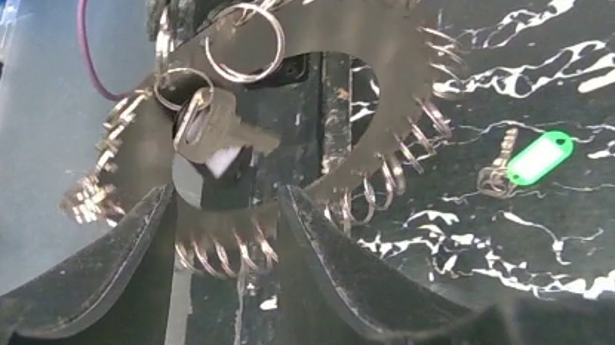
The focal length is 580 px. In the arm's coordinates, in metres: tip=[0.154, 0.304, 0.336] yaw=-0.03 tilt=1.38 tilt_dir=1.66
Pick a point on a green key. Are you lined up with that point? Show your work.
Green key: at (552, 148)
Spot straight below the gripper: (472, 338)
Gap right in the picture ≈ 0.077 m
Gap up in the picture ≈ 0.119 m
Picture right, in the arm's axes = (cos(yaw), sin(yaw)) = (cos(-0.03), sin(-0.03)) = (1.000, -0.030)
Picture up, in the arm's axes = (-sin(yaw), cos(yaw)) = (0.030, 1.000)
Move = gap right · picture right + gap up · picture up = 0.077 · (1.000, -0.030) + 0.119 · (0.030, 1.000) = (0.081, 0.117) m
Goal = tip + move = (0.154, 0.304) + (0.081, 0.117) = (0.235, 0.421) m
Distance to move = √(0.081² + 0.117²) = 0.142 m
Lined up (within 0.02 m)? 0.142 ≥ 0.02, so no
